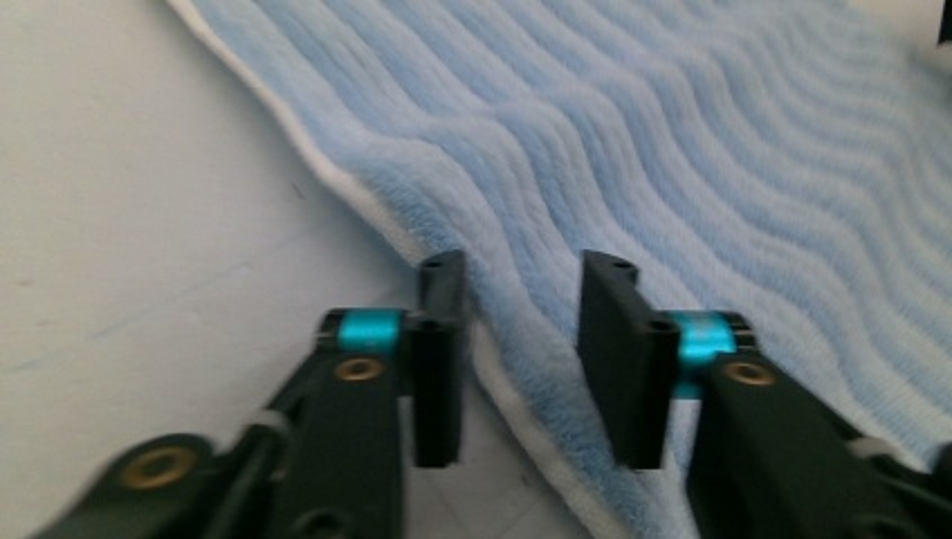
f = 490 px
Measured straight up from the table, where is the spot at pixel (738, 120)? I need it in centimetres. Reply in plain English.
It's 0.0 centimetres up.
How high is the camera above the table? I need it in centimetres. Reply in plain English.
It's 10.8 centimetres up.
